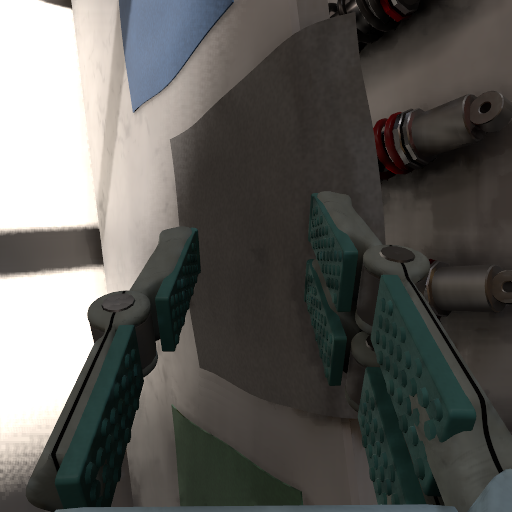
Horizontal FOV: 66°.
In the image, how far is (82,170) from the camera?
1.923 ft

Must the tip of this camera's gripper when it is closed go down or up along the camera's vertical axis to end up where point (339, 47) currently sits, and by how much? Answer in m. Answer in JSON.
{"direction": "up", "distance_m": 0.108}

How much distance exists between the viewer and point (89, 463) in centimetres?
6.0

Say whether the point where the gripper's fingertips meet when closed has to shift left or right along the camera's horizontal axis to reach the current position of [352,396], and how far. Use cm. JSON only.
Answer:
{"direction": "right", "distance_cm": 2.7}

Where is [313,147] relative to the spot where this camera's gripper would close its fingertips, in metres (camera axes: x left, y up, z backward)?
(-0.030, 0.060, -0.066)

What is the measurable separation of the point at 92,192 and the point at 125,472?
0.426m

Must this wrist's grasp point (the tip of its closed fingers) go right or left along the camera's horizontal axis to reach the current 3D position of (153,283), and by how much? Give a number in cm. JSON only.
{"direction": "left", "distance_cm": 2.7}

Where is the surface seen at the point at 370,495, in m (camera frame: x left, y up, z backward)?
(-0.060, -0.126, -0.206)

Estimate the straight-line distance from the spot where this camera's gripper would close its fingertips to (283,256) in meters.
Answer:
0.092

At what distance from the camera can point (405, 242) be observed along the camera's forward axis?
1.932 ft

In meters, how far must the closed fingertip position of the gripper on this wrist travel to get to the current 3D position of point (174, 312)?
0.035

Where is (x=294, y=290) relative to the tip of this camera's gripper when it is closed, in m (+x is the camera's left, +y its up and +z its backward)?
(-0.022, -0.013, -0.084)

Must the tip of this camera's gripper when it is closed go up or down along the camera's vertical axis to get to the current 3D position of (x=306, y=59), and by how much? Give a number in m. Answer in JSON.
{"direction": "up", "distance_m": 0.104}

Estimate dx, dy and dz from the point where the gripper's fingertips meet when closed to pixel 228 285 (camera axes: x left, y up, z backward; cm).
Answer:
(1.9, -1.6, -14.9)

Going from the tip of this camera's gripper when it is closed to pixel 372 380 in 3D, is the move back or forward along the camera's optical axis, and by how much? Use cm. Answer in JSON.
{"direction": "back", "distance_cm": 3.9}

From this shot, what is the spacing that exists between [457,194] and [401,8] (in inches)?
9.90

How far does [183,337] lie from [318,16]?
0.887 ft

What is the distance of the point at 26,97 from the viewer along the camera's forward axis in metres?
0.551

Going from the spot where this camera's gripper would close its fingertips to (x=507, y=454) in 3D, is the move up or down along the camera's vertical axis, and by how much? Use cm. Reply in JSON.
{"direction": "down", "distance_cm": 2.0}

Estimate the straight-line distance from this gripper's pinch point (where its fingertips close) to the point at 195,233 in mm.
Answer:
26
